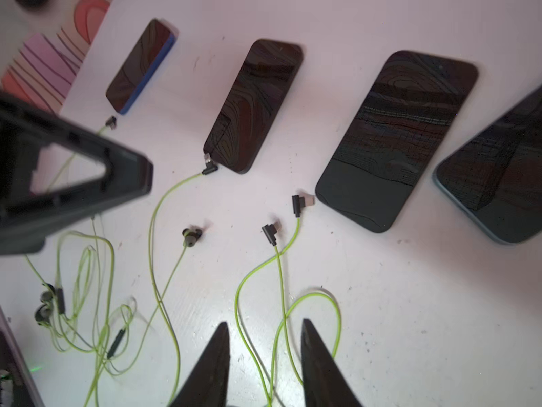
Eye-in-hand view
From the camera, how far is the point at (x=494, y=88)? Answer: 188 mm
Give the 3D distance separating the point at (x=322, y=287) and the point at (x=494, y=88). Answer: 208 mm
how far away is the point at (x=204, y=120) from the point at (x=272, y=224) Answer: 169 mm
what's the gap in depth from the point at (x=272, y=224) to the point at (x=204, y=120) Answer: 74 mm
Need to know if the point at (x=164, y=200) is further from the camera than the point at (x=33, y=122). Answer: yes
